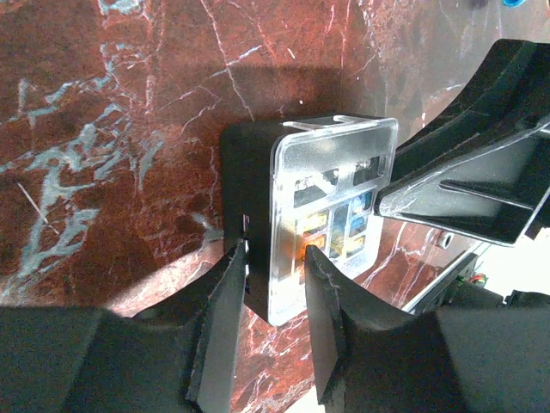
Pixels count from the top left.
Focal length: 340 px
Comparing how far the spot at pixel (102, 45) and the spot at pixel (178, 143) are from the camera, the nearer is the spot at pixel (102, 45).
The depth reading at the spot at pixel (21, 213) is 4 inches.
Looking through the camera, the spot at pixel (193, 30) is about 5 inches away.
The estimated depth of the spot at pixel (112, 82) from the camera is 4 inches.
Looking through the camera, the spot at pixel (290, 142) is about 5 inches away.
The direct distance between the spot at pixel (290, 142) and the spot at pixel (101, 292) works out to 4 inches.
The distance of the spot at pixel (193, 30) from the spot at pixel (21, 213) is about 3 inches.
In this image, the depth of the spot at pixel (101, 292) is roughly 5 inches.
